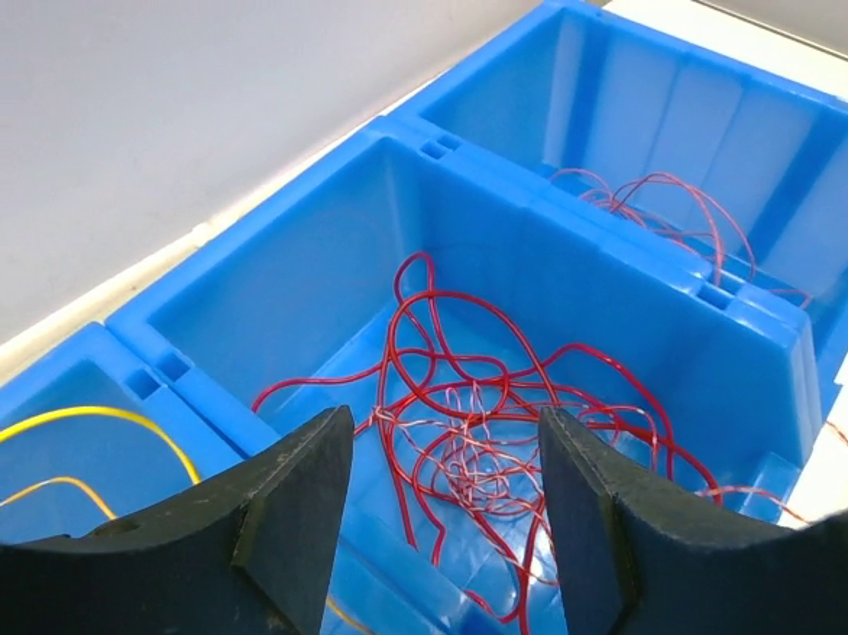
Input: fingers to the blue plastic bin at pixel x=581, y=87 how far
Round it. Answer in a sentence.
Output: I estimate 0.29 m.
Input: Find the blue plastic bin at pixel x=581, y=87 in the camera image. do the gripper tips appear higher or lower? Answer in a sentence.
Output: The gripper tips are lower in the camera image.
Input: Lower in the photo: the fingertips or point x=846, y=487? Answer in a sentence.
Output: Point x=846, y=487 is lower in the photo.
